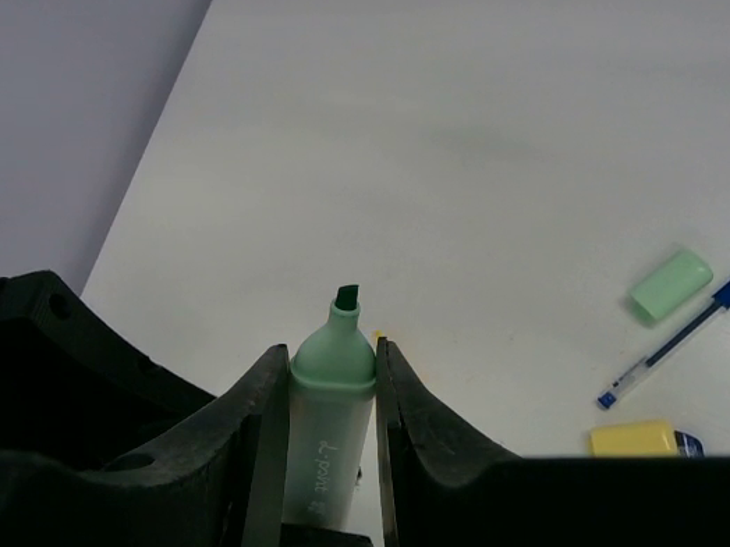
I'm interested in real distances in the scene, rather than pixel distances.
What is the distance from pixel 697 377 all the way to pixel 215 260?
393mm

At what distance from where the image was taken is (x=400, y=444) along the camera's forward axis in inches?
3.25

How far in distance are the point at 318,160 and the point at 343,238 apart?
0.272 ft

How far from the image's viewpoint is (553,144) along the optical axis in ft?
1.240

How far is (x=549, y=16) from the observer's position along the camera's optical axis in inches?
16.04

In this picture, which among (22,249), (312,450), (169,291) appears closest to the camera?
(312,450)

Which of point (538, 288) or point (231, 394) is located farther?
point (538, 288)

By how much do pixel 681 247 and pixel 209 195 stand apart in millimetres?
411

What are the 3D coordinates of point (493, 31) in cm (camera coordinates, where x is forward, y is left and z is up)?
(42.8, -9.9, 18.6)

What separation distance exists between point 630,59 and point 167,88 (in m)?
0.512

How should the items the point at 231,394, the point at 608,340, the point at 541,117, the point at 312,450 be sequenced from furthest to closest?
the point at 541,117 > the point at 608,340 > the point at 312,450 > the point at 231,394

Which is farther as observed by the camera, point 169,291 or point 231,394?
point 169,291

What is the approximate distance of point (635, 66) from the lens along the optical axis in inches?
14.32

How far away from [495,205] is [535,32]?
0.136 meters

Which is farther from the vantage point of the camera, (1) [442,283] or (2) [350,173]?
(2) [350,173]

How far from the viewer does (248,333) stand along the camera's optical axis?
0.469 meters

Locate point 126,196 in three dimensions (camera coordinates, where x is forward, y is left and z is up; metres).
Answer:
(0.621, 0.272, 0.087)

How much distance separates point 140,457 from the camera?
0.075m

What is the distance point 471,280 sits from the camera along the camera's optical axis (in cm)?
38.0

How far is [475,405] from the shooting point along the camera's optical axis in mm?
354

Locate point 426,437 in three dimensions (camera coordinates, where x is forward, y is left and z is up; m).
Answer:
(0.084, -0.009, -0.025)

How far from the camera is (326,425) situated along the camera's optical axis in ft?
0.467

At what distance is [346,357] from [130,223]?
536 mm
